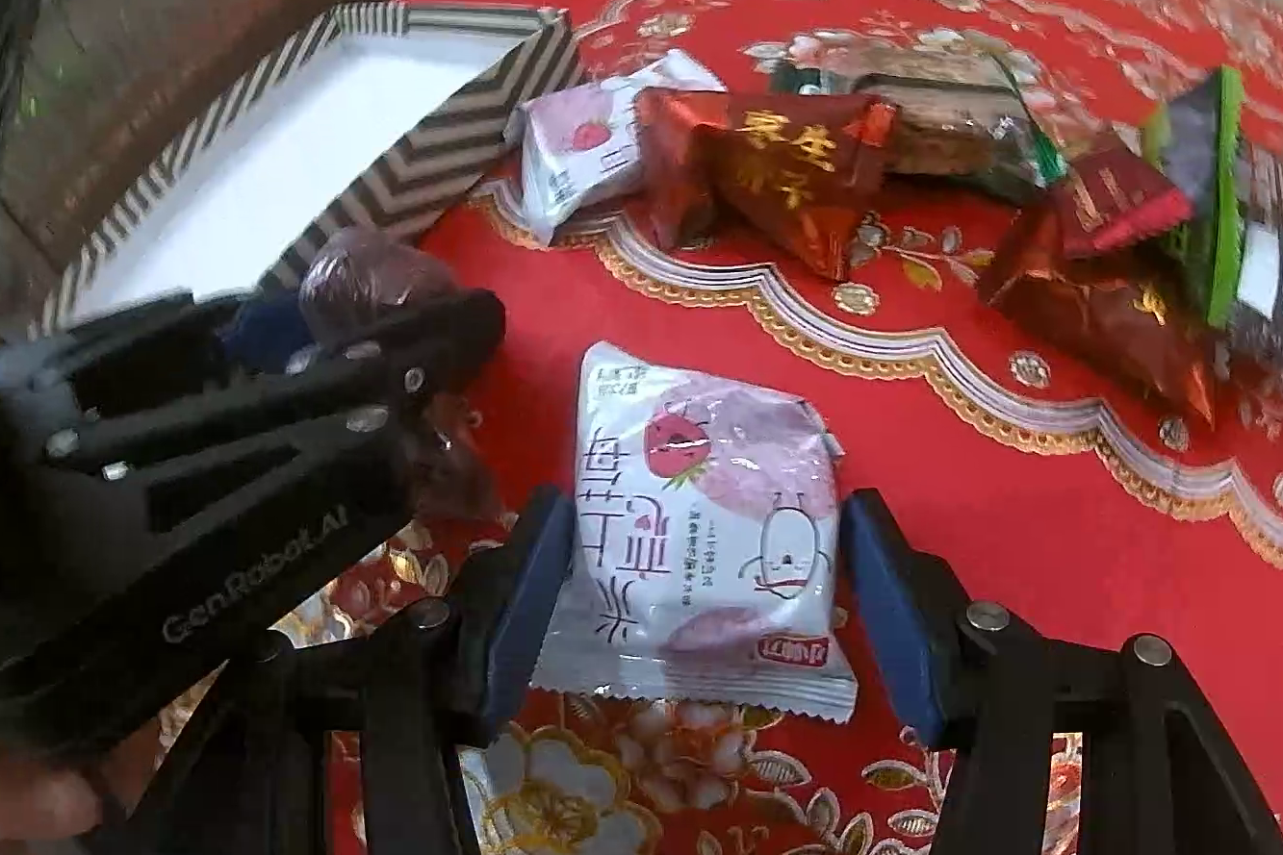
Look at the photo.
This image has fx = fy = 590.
If the image is read out row by row starting from the top, is the pink-and-white snack packet @ <698, 589> reached before the white-and-pink strawberry-print snack packet @ <579, 159>? -> No.
If this image loads line by line from the top down, which of the white-and-pink strawberry-print snack packet @ <579, 159> or the pink-and-white snack packet @ <698, 589> appears on screen first? -> The white-and-pink strawberry-print snack packet.
Someone ordered these by distance from the lens, farthest first: the pink-and-white snack packet @ <698, 589>, then the white-and-pink strawberry-print snack packet @ <579, 159>. Is that correct or wrong? -> Wrong.
